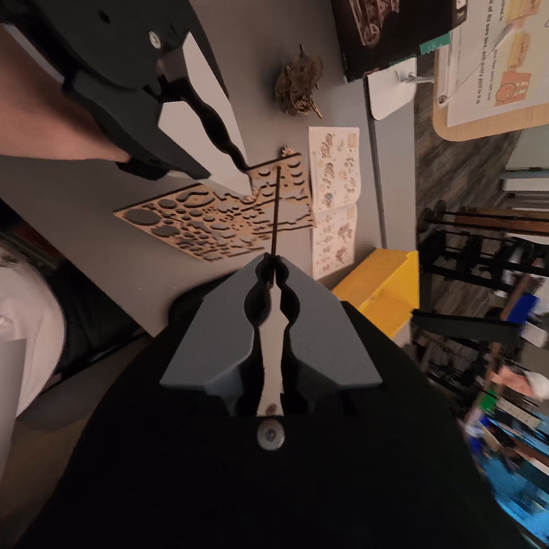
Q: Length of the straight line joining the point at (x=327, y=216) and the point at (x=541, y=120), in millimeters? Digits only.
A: 345
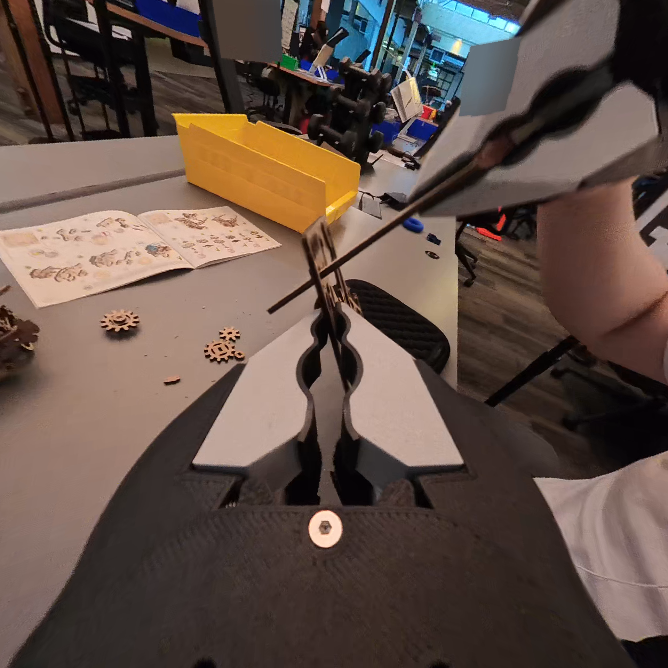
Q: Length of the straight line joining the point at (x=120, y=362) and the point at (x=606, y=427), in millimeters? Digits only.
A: 2148
